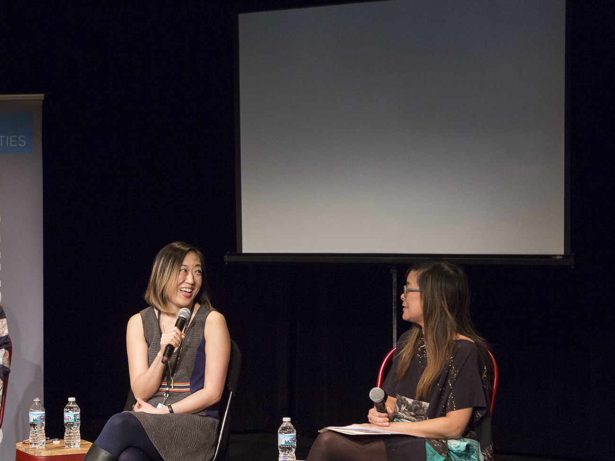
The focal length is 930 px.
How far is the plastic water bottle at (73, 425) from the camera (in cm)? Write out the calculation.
Edge pixels: (72, 396), (72, 448)
Actual size ≈ 19.9 cm
Apparent size = 448 - 396 = 52 px
Distance = focal length * actual size / apparent size = 930 * 19.9 / 52 = 355.9 cm
